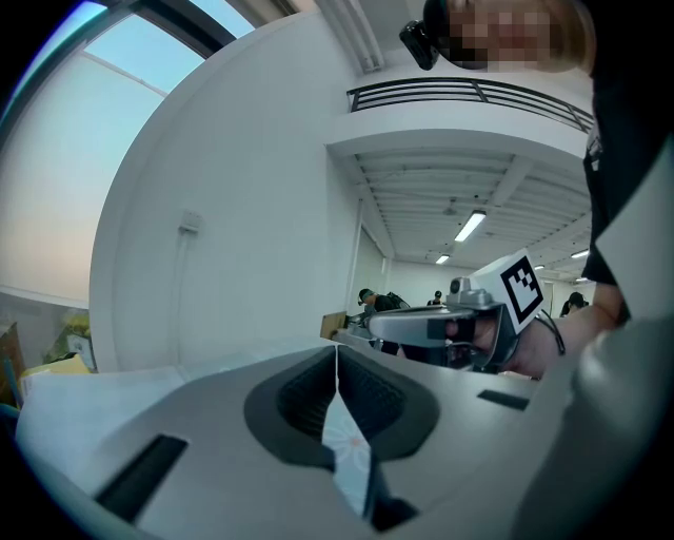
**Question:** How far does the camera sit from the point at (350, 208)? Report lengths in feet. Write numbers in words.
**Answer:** Seven feet

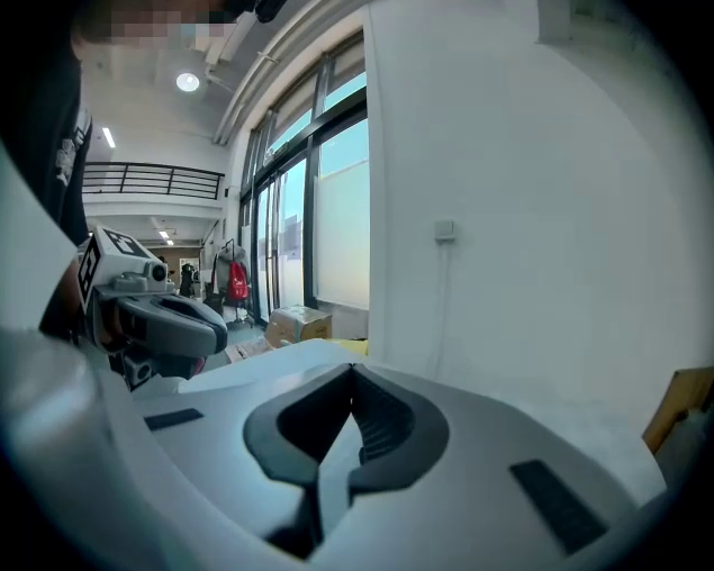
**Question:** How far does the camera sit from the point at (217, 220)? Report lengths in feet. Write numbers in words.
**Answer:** Eleven feet

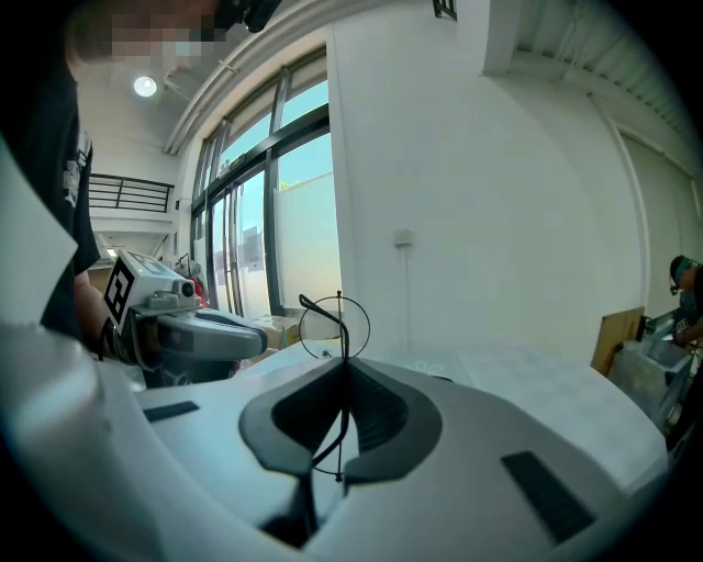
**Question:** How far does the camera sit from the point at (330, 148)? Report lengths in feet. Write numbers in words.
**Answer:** Four feet

